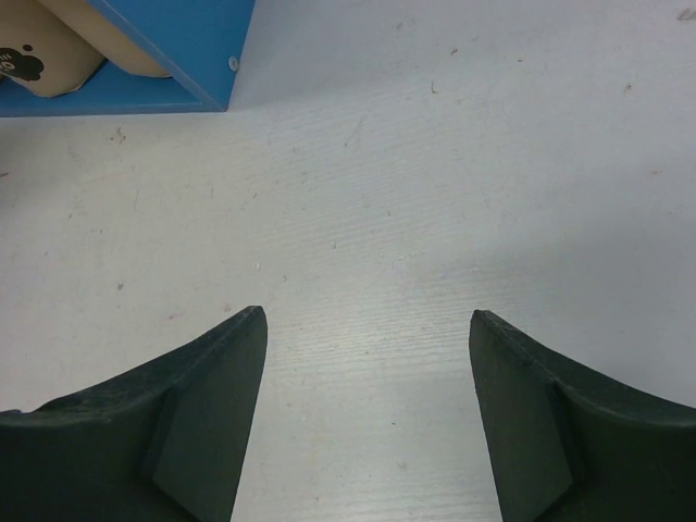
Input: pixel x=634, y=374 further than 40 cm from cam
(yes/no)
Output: No.
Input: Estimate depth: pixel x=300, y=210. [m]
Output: Approximately 0.308 m.
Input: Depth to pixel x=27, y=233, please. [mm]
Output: Approximately 396 mm.
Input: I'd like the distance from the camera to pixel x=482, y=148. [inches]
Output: Approximately 10.8 in.
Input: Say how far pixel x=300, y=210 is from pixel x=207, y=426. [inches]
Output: Approximately 8.7 in.
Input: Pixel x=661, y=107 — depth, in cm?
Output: Approximately 24.3 cm.
